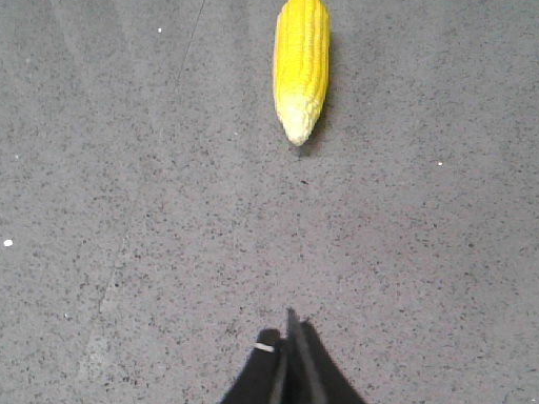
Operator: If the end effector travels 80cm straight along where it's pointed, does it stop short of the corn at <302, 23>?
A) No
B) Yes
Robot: A)
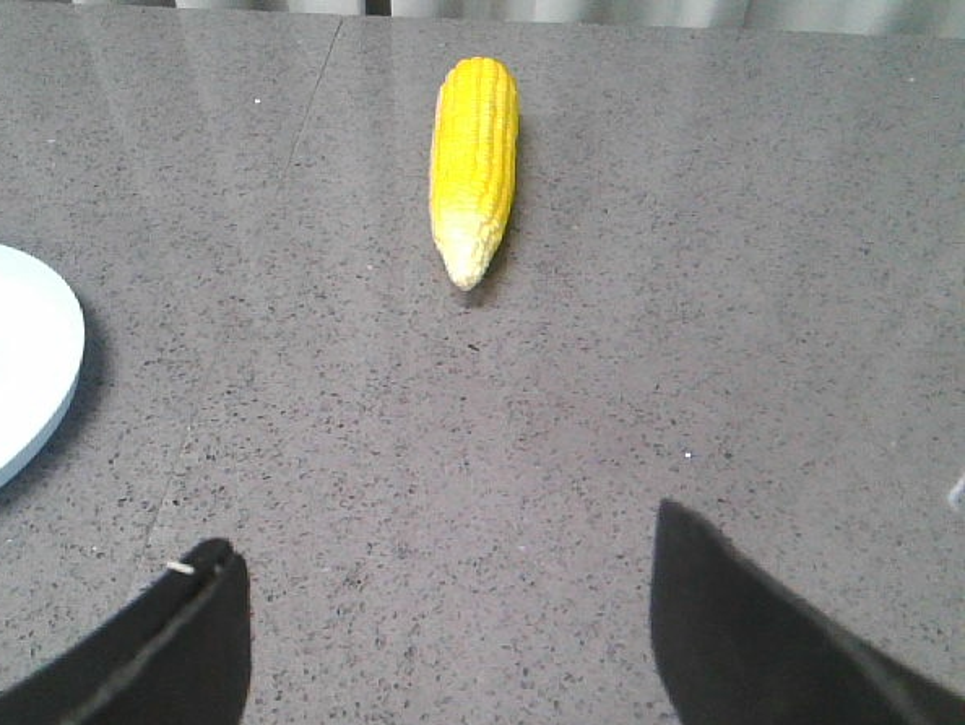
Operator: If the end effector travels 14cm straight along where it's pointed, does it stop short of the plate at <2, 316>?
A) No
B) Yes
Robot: B)
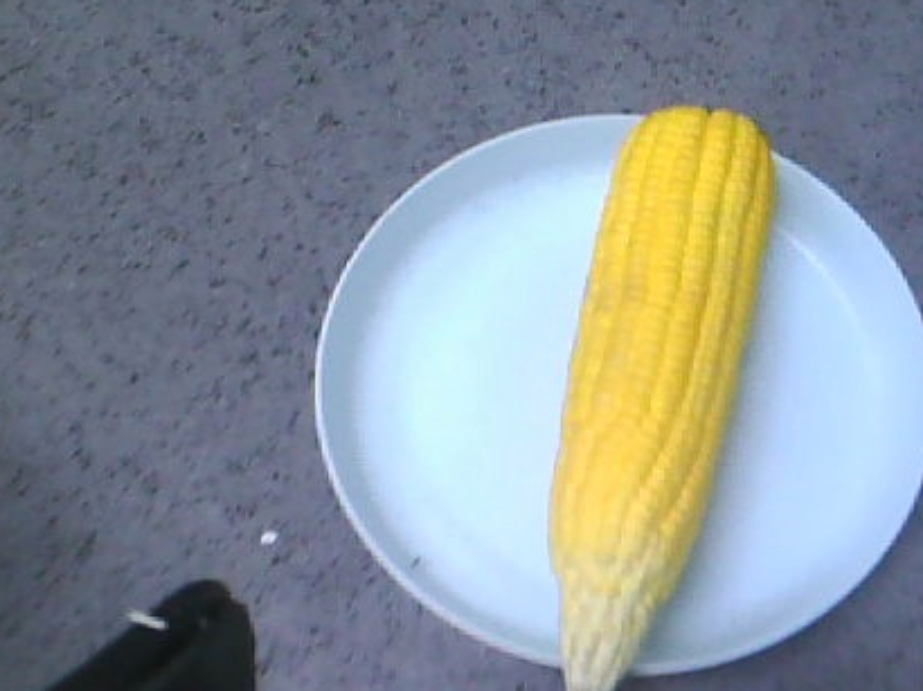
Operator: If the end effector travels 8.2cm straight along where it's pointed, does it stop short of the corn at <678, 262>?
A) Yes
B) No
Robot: A)
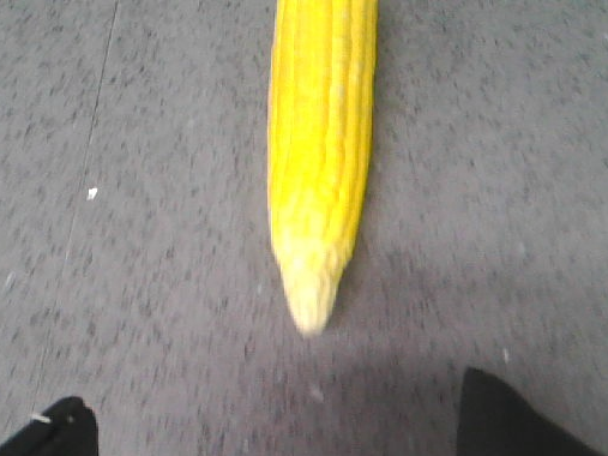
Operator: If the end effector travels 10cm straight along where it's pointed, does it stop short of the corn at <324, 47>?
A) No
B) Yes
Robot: B)
